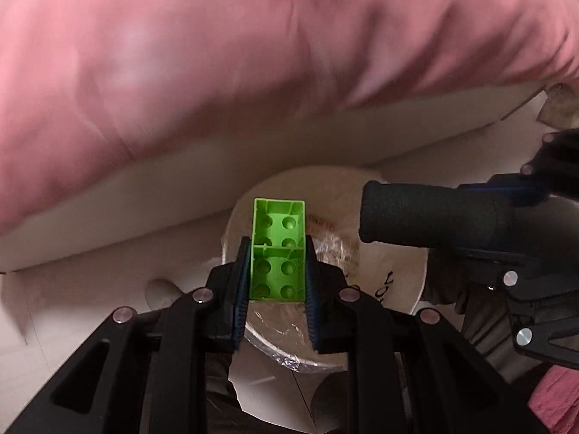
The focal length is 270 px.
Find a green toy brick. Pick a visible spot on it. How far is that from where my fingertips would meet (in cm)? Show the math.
Where the fingertips would meet: at (279, 249), depth ≈ 13.1 cm
Green toy brick: at (277, 246), depth ≈ 10.3 cm
Ahead = object depth − fingertip depth = 10.3 − 13.1 = -2.8 cm
Right of the fingertips ≈ 0.0 cm
Down from the fingertips ≈ -0.8 cm
Total distance = √(ahead² + right² + down²) = √((-2.8)² + 0.0² + (-0.8)²) = 2.9 cm
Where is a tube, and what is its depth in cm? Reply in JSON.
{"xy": [432, 217], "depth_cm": 11.3}
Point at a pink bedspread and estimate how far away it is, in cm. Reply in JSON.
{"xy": [233, 35], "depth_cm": 7.3}
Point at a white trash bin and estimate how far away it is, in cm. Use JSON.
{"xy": [388, 281], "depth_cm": 35.4}
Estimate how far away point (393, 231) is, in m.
0.120
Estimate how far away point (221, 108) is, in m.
0.088
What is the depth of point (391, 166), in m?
0.618
